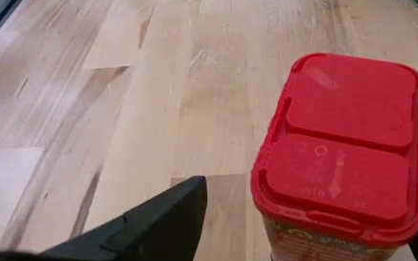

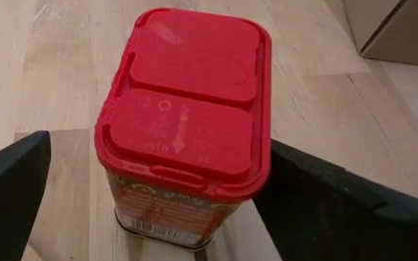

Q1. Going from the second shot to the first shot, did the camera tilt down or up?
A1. up

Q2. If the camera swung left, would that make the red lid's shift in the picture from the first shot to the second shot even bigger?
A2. no

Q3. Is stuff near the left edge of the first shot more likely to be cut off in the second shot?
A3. yes

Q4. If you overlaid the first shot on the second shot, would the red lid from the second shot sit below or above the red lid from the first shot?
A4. above

